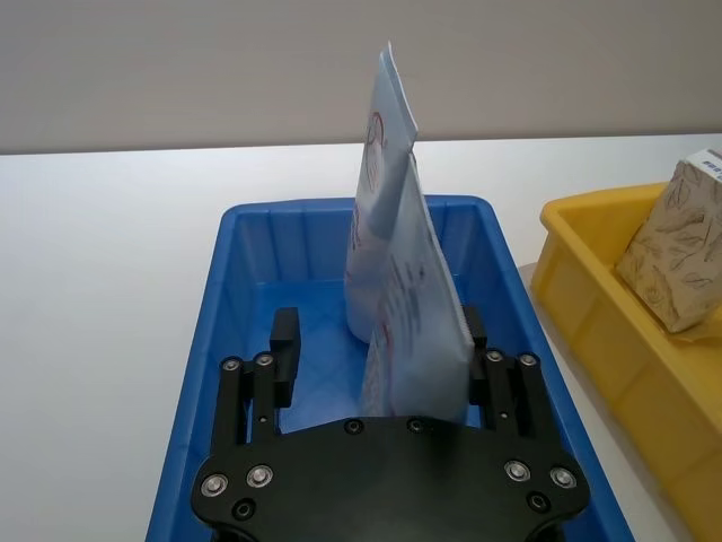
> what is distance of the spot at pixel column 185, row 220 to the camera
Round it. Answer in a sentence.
The distance from the camera to the spot at pixel column 185, row 220 is 0.40 m.
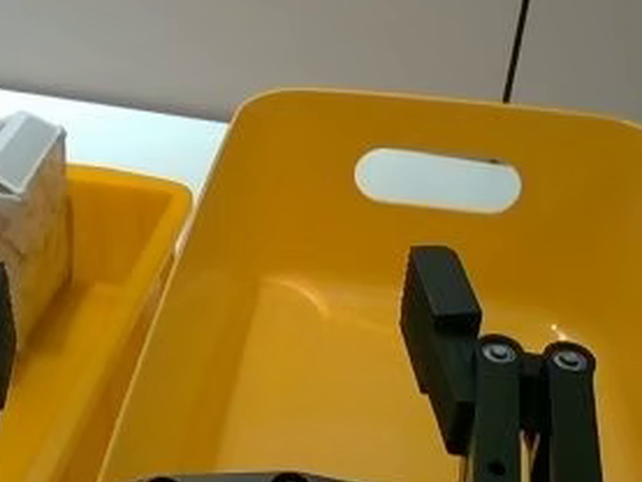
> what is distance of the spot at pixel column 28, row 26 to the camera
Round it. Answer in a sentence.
The distance from the camera to the spot at pixel column 28, row 26 is 0.67 m.
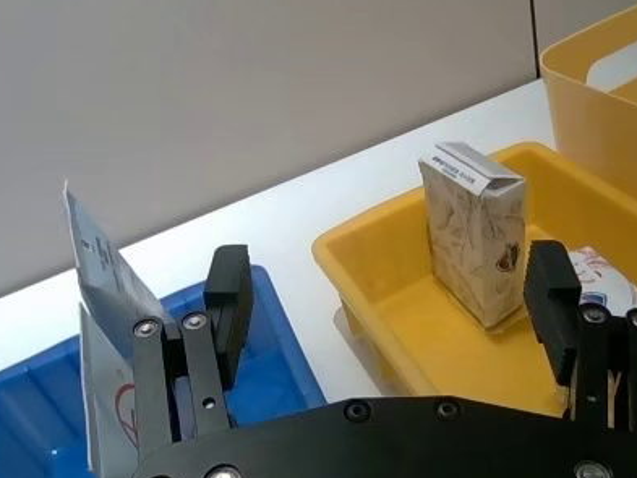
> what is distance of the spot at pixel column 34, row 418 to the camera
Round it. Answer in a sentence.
The distance from the camera to the spot at pixel column 34, row 418 is 0.43 m.
